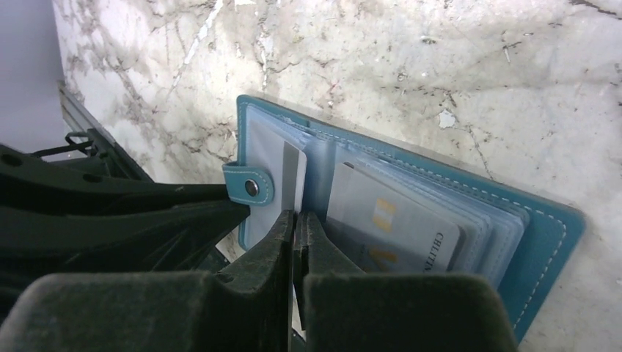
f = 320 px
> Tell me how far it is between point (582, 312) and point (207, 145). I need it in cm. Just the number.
21.7
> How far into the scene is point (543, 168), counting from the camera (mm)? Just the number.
92
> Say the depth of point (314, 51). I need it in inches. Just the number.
5.6
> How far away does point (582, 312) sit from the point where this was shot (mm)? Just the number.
93
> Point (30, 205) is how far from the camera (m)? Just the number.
0.146
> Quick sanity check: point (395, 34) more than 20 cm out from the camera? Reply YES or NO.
NO
